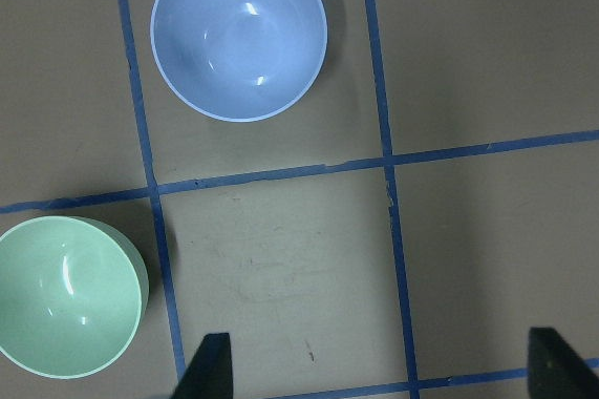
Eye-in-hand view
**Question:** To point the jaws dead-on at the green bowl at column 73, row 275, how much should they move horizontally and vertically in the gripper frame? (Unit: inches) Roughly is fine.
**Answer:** 11 inches left / 4 inches down.

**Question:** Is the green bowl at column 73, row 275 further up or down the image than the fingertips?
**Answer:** Up.

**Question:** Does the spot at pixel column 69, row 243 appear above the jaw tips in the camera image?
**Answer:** Yes.

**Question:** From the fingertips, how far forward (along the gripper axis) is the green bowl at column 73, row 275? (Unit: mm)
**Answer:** 329 millimetres.

